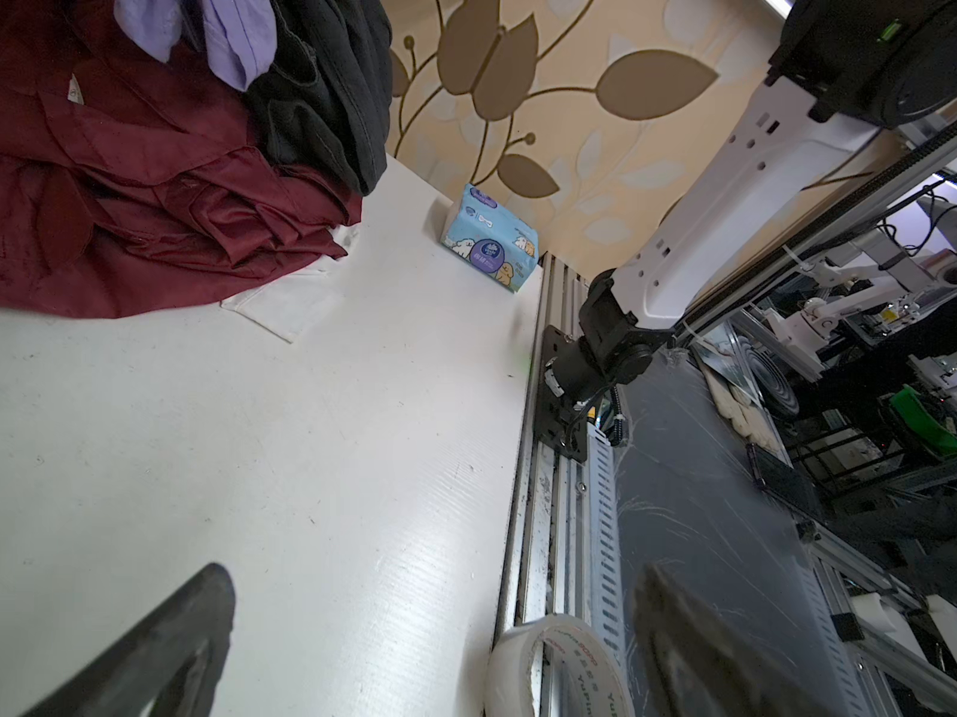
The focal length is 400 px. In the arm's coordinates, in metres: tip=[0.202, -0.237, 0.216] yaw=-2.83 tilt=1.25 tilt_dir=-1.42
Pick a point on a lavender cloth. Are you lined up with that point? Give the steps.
Lavender cloth: pixel (238, 38)
Spot straight below the gripper: (272, 685)
Offset right in the picture ≈ -0.134 m
Offset up in the picture ≈ 0.310 m
Picture right, in the arm's axes = (cos(yaw), sin(yaw)) = (cos(-2.83), sin(-2.83)) = (-0.952, -0.307)
Picture up, in the arm's axes = (-sin(yaw), cos(yaw)) = (0.307, -0.952)
Move = offset right × picture right + offset up × picture up = -0.134 × (-0.952, -0.307) + 0.310 × (0.307, -0.952) = (0.223, -0.254) m
New position = tip + move = (0.202, -0.237) + (0.223, -0.254) = (0.425, -0.491) m
Length of the move = √(0.223² + (-0.254)²) = 0.338 m
Lined up (within 0.02 m)? 0.338 ≥ 0.02, so no
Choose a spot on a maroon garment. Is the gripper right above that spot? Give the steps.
Maroon garment: pixel (119, 205)
Spot straight below the gripper: (272, 685)
Offset right in the picture ≈ -0.187 m
Offset up in the picture ≈ 0.255 m
Picture right, in the arm's axes = (cos(yaw), sin(yaw)) = (cos(-2.83), sin(-2.83)) = (-0.952, -0.307)
Picture up, in the arm's axes = (-sin(yaw), cos(yaw)) = (0.307, -0.952)
Move = offset right × picture right + offset up × picture up = -0.187 × (-0.952, -0.307) + 0.255 × (0.307, -0.952) = (0.256, -0.185) m
New position = tip + move = (0.202, -0.237) + (0.256, -0.185) = (0.458, -0.422) m
Length of the move = √(0.256² + (-0.185)²) = 0.316 m
Lined up (within 0.02 m)? 0.316 ≥ 0.02, so no
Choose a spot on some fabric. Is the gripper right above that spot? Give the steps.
Fabric: pixel (290, 305)
Spot straight below the gripper: (272, 685)
Offset right in the picture ≈ -0.054 m, ignoring height (the point only appears right of the landing spot because of the viewpoint)
Offset up in the picture ≈ 0.270 m
Picture right, in the arm's axes = (cos(yaw), sin(yaw)) = (cos(-2.83), sin(-2.83)) = (-0.952, -0.307)
Picture up, in the arm's axes = (-sin(yaw), cos(yaw)) = (0.307, -0.952)
Move = offset right × picture right + offset up × picture up = -0.054 × (-0.952, -0.307) + 0.270 × (0.307, -0.952) = (0.134, -0.240) m
New position = tip + move = (0.202, -0.237) + (0.134, -0.240) = (0.336, -0.477) m
Length of the move = √(0.134² + (-0.240)²) = 0.275 m
Lined up (within 0.02 m)? 0.275 ≥ 0.02, so no
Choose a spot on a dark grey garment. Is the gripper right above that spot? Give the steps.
Dark grey garment: pixel (322, 95)
Spot straight below the gripper: (272, 685)
Offset right in the picture ≈ -0.078 m, ignoring height (the point only appears right of the landing spot because of the viewpoint)
Offset up in the picture ≈ 0.360 m
Picture right, in the arm's axes = (cos(yaw), sin(yaw)) = (cos(-2.83), sin(-2.83)) = (-0.952, -0.307)
Picture up, in the arm's axes = (-sin(yaw), cos(yaw)) = (0.307, -0.952)
Move = offset right × picture right + offset up × picture up = -0.078 × (-0.952, -0.307) + 0.360 × (0.307, -0.952) = (0.185, -0.319) m
New position = tip + move = (0.202, -0.237) + (0.185, -0.319) = (0.387, -0.556) m
Length of the move = √(0.185² + (-0.319)²) = 0.369 m
Lined up (within 0.02 m)? 0.369 ≥ 0.02, so no
